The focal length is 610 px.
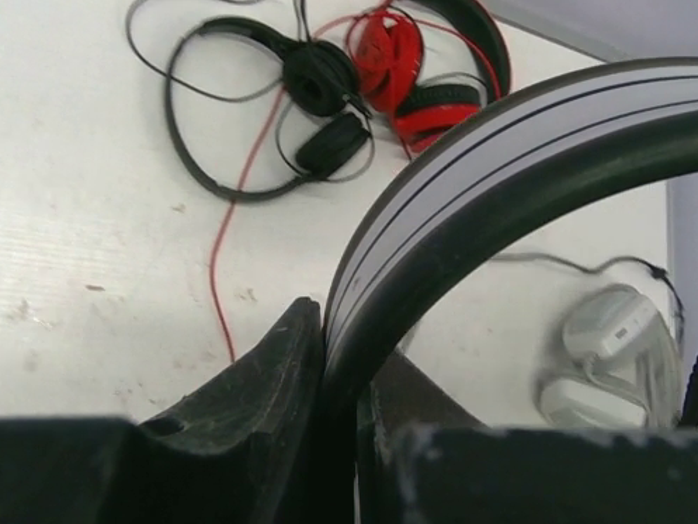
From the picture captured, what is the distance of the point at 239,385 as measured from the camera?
0.301 ft

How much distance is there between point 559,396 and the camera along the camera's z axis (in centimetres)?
65.0

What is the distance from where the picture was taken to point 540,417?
68.0cm

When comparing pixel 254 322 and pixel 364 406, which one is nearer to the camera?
pixel 364 406

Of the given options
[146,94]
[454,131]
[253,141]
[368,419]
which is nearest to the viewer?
[368,419]

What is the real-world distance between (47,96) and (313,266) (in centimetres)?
26.0

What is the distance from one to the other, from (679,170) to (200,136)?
1.607 feet

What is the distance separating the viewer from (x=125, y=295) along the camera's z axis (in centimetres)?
48.7

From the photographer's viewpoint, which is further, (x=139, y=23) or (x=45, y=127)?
(x=139, y=23)

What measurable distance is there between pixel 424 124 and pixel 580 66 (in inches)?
12.97

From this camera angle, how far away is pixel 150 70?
510mm

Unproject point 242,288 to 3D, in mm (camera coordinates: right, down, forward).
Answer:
(-93, 23, 533)

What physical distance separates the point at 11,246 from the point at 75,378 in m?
0.109

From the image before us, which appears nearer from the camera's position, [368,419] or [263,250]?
[368,419]

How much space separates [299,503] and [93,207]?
453 millimetres

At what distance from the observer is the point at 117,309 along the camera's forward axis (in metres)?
0.483

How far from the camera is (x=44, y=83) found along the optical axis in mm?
471

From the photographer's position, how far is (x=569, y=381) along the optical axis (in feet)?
2.137

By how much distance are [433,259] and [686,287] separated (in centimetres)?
90.1

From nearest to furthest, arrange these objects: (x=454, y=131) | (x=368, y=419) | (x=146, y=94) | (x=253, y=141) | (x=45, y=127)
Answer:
(x=368, y=419)
(x=454, y=131)
(x=45, y=127)
(x=146, y=94)
(x=253, y=141)

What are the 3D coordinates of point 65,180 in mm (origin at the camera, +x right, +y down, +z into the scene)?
(-220, -63, 472)

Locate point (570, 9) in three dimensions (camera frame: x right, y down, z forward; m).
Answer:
(0.273, -0.310, 0.729)

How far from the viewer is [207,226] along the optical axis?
1.714ft
